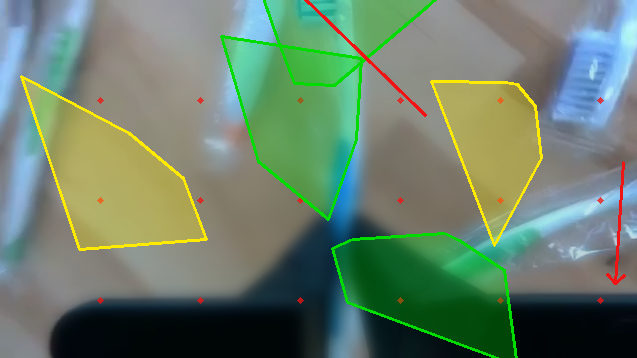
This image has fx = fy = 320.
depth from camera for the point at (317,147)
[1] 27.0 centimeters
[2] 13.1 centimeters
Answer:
[2]
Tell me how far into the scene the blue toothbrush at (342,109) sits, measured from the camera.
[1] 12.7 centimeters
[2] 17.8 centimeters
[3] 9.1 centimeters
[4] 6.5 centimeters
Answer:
[1]
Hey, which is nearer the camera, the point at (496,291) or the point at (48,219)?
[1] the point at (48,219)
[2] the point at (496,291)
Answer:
[2]
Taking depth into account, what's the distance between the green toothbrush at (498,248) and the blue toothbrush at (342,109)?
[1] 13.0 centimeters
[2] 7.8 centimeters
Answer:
[2]
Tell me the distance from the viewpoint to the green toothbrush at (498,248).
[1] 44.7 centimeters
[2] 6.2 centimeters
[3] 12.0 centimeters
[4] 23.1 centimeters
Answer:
[3]
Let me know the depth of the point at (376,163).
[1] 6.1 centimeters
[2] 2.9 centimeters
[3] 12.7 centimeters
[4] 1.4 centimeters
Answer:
[3]
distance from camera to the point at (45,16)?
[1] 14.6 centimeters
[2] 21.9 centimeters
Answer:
[1]
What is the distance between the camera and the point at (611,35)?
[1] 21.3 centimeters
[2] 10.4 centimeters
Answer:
[2]
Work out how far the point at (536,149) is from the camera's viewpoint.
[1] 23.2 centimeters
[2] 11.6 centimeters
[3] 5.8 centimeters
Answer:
[2]
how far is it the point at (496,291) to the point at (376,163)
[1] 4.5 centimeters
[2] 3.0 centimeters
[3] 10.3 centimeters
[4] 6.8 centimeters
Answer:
[4]
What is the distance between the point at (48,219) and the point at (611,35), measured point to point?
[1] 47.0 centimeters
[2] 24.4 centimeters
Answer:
[2]
